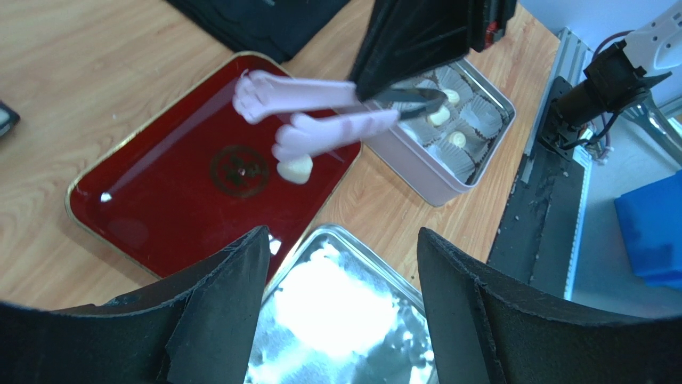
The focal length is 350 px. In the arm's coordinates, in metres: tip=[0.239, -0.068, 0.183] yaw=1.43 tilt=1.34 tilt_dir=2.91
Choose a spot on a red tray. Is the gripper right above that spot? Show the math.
Red tray: at (144, 200)
Spot straight below the gripper: (270, 299)
Offset right in the image: about -0.113 m
Offset up in the image: about 0.072 m
Image right, in the arm's axes = (cos(yaw), sin(yaw)) = (cos(1.43), sin(1.43)) = (0.140, 0.990)
Image up, in the arm's axes = (-sin(yaw), cos(yaw)) = (-0.990, 0.140)
Move = offset right * image right + offset up * image up = -0.113 * (0.140, 0.990) + 0.072 * (-0.990, 0.140) = (-0.087, -0.102) m
Target = tip + move = (0.239, -0.068) + (-0.087, -0.102) = (0.152, -0.170) m
Length of the move = sqrt((-0.087)^2 + (-0.102)^2) = 0.134 m
Lined up (within 0.02 m)? 0.134 >= 0.02, so no
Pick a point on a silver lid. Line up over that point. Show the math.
Silver lid: at (336, 312)
Spot straight below the gripper: (270, 299)
Offset right in the image: about 0.062 m
Offset up in the image: about -0.007 m
Image right, in the arm's axes = (cos(yaw), sin(yaw)) = (cos(1.43), sin(1.43)) = (0.140, 0.990)
Image up, in the arm's axes = (-sin(yaw), cos(yaw)) = (-0.990, 0.140)
Move = offset right * image right + offset up * image up = 0.062 * (0.140, 0.990) + (-0.007) * (-0.990, 0.140) = (0.016, 0.060) m
Target = tip + move = (0.239, -0.068) + (0.016, 0.060) = (0.255, -0.008) m
Length of the move = sqrt(0.016^2 + 0.060^2) = 0.062 m
Already lined up (within 0.02 m)? 0.062 >= 0.02, so no
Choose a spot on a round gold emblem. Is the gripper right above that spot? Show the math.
Round gold emblem: at (238, 170)
Spot straight below the gripper: (270, 299)
Offset right in the image: about -0.043 m
Offset up in the image: about 0.116 m
Image right, in the arm's axes = (cos(yaw), sin(yaw)) = (cos(1.43), sin(1.43)) = (0.140, 0.990)
Image up, in the arm's axes = (-sin(yaw), cos(yaw)) = (-0.990, 0.140)
Move = offset right * image right + offset up * image up = -0.043 * (0.140, 0.990) + 0.116 * (-0.990, 0.140) = (-0.121, -0.026) m
Target = tip + move = (0.239, -0.068) + (-0.121, -0.026) = (0.118, -0.094) m
Length of the move = sqrt((-0.121)^2 + (-0.026)^2) = 0.124 m
Lined up (within 0.02 m)? 0.124 >= 0.02, so no
